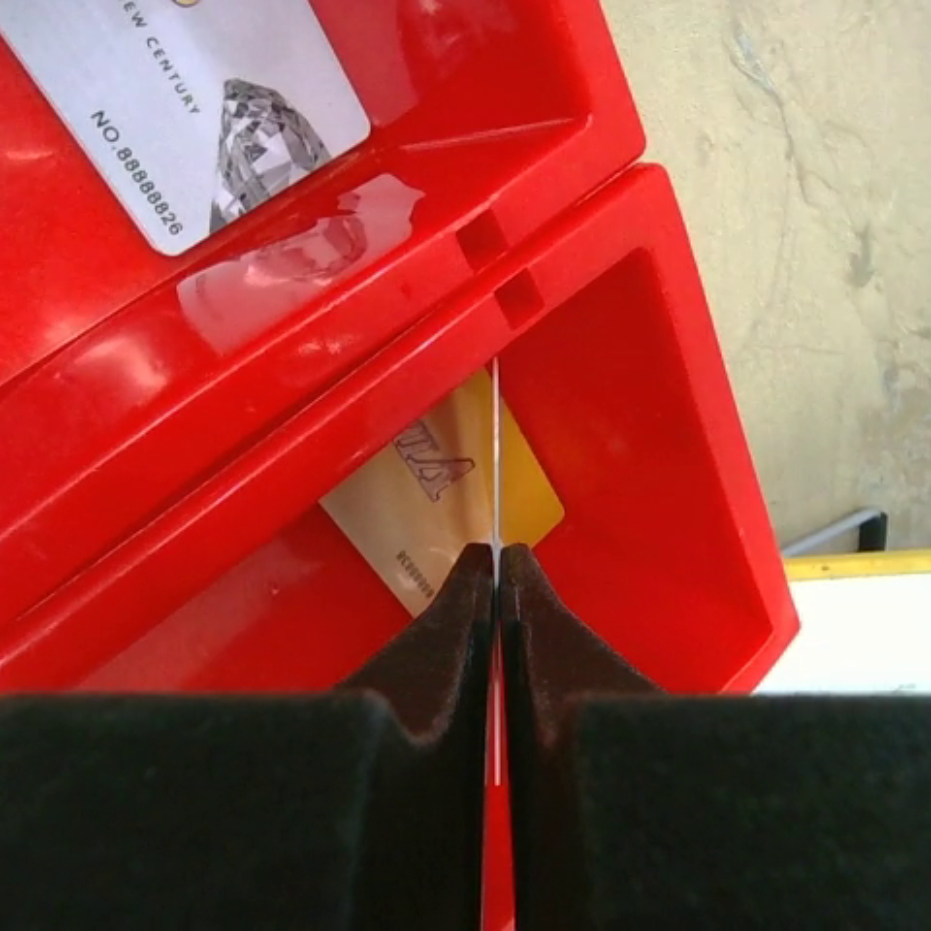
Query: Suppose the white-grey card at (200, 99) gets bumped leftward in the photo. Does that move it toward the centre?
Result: no
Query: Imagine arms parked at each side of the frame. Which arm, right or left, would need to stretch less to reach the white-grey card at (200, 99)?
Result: left
